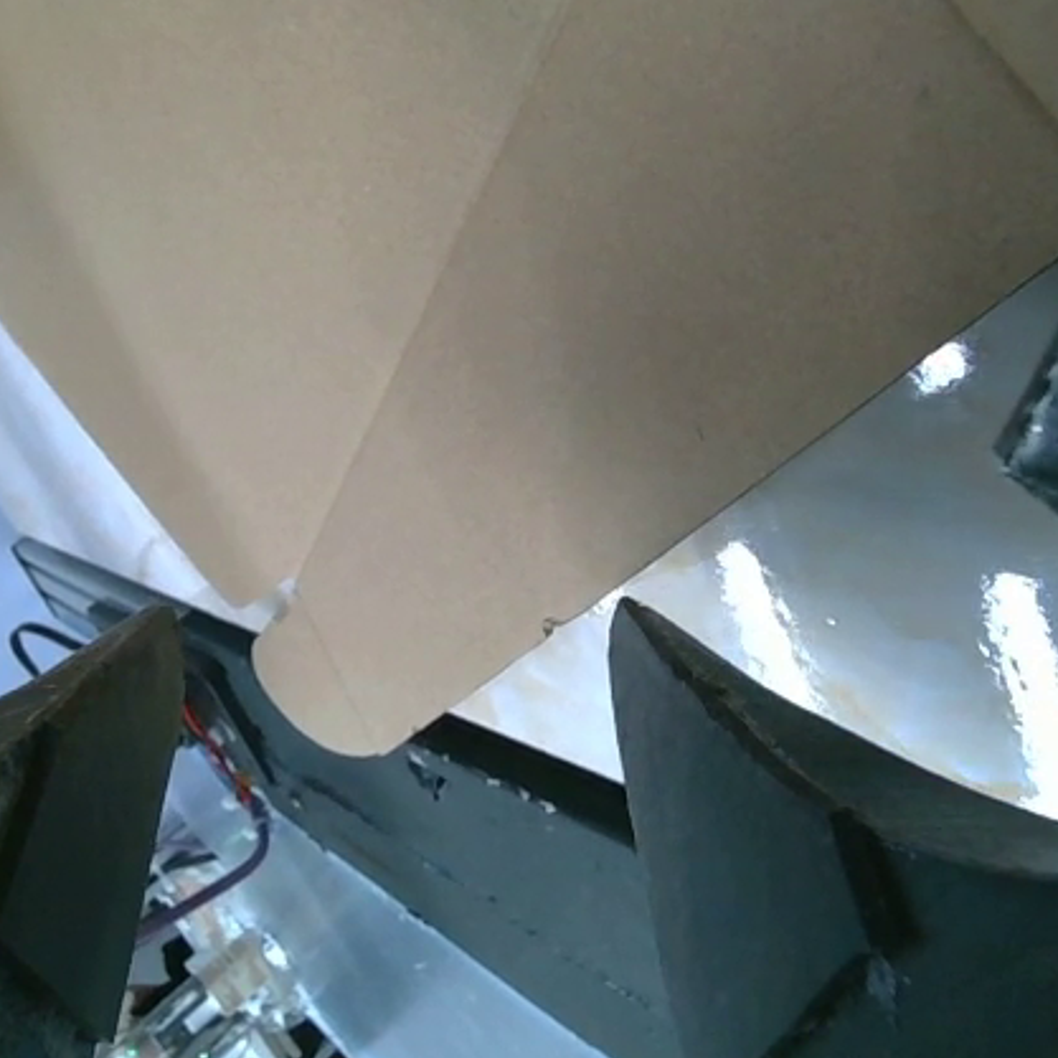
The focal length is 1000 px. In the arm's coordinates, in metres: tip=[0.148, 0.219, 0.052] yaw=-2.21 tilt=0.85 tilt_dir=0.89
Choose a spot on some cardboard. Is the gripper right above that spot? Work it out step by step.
Cardboard: at (442, 222)
Where the gripper would land: (588, 483)
Offset right in the picture ≈ -0.036 m
Offset up in the picture ≈ 0.035 m
Picture right, in the arm's axes = (cos(yaw), sin(yaw)) = (cos(-2.21), sin(-2.21)) = (-0.597, -0.803)
Picture up, in the arm's axes = (-sin(yaw), cos(yaw)) = (0.803, -0.597)
Move = offset right * picture right + offset up * picture up = -0.036 * (-0.597, -0.803) + 0.035 * (0.803, -0.597) = (0.050, 0.008) m
Target = tip + move = (0.148, 0.219) + (0.050, 0.008) = (0.198, 0.227) m
Length of the move = sqrt(0.050^2 + 0.008^2) = 0.051 m
Lined up (within 0.02 m)? 0.051 >= 0.02, so no
